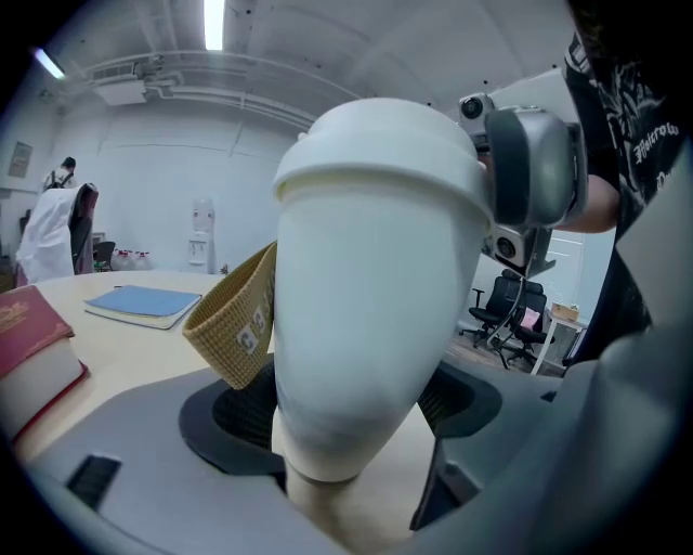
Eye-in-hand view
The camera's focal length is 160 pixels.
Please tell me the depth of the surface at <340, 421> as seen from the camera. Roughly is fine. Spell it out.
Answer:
Seventy-three millimetres
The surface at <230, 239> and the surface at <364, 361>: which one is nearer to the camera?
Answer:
The surface at <364, 361>
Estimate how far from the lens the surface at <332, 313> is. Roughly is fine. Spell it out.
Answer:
Fifty-nine millimetres
